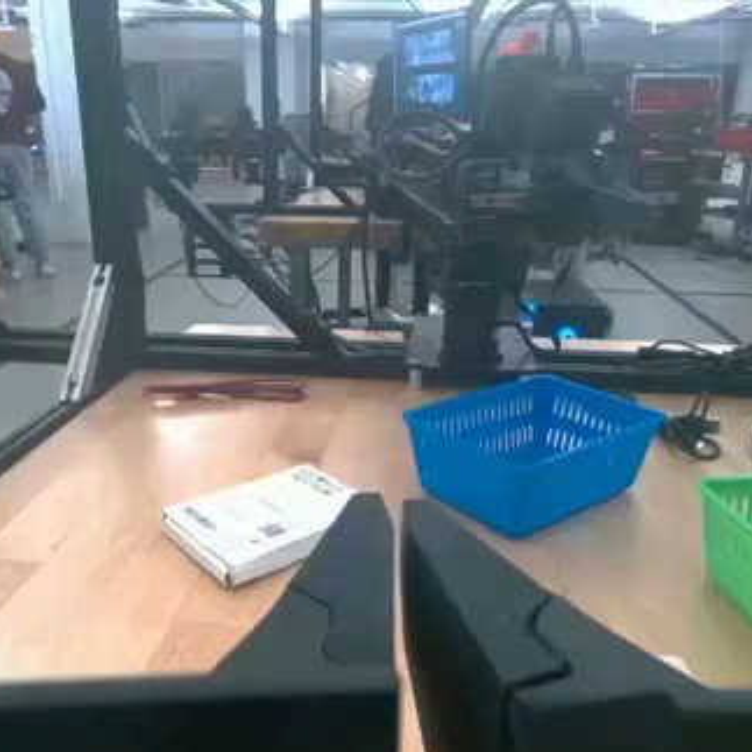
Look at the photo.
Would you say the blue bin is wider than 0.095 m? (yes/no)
yes
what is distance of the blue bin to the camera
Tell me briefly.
Roughly 0.577 m from the viewpoint.
